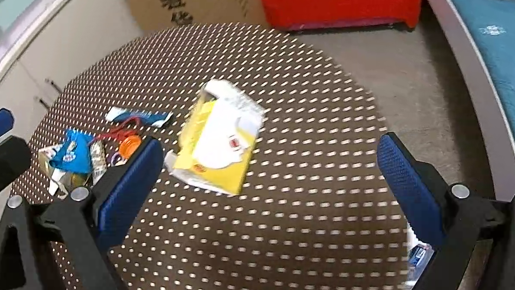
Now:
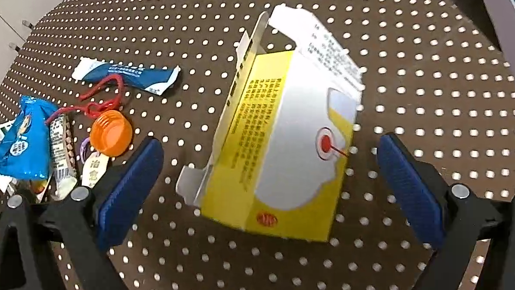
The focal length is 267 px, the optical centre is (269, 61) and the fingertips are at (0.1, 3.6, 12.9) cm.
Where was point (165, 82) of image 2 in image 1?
[163, 120]
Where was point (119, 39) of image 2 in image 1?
[135, 96]
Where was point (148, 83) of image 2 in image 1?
[153, 121]
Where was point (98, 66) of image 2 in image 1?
[123, 112]
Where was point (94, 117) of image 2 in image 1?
[120, 141]
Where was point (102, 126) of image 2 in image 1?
[126, 145]
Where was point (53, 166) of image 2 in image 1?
[91, 170]
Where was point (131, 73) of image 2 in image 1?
[144, 116]
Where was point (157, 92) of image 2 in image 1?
[158, 126]
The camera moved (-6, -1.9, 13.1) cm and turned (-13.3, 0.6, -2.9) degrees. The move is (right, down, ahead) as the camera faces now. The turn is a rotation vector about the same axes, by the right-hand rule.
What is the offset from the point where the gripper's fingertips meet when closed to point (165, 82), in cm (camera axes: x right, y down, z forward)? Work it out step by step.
Same point in image 1: (163, 120)
Lens distortion: too large to triangulate
Depth ~ 15.8 cm
Right of the camera ~ -6.5 cm
Down from the camera ~ 1.3 cm
Offset = (right, down, depth) - fingertips = (-6.5, 1.3, 15.8) - (0.1, 3.6, 12.9) = (-6.6, -2.3, 2.9) cm
Between the fingers? no
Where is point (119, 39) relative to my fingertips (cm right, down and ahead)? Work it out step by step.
Same point in image 1: (135, 96)
Lens distortion: too large to triangulate
Depth ~ 20.4 cm
Right of the camera ~ -13.0 cm
Down from the camera ~ -1.9 cm
Offset = (right, down, depth) - fingertips = (-13.0, -1.9, 20.4) - (0.1, 3.6, 12.9) = (-13.1, -5.5, 7.5) cm
Between the fingers? no
